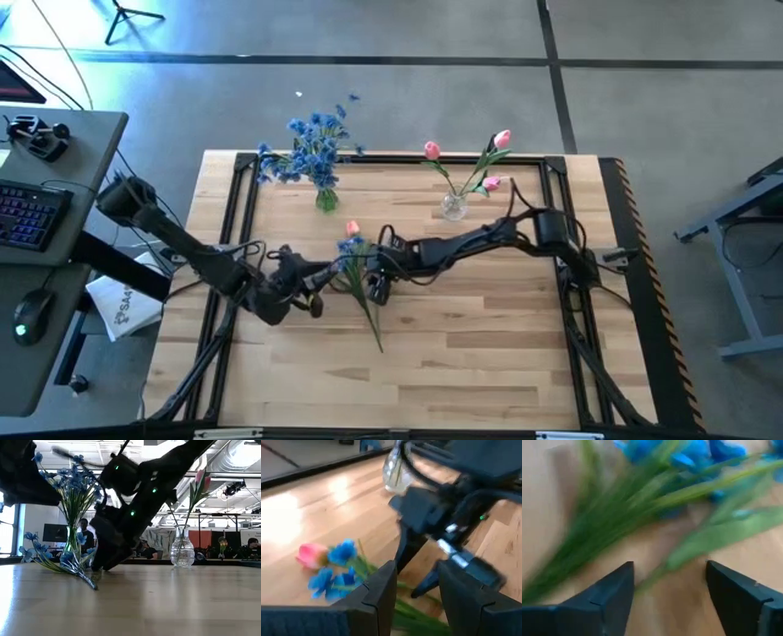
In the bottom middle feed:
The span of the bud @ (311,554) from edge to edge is 4.2 cm.
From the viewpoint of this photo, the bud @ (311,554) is 24.6 cm away.
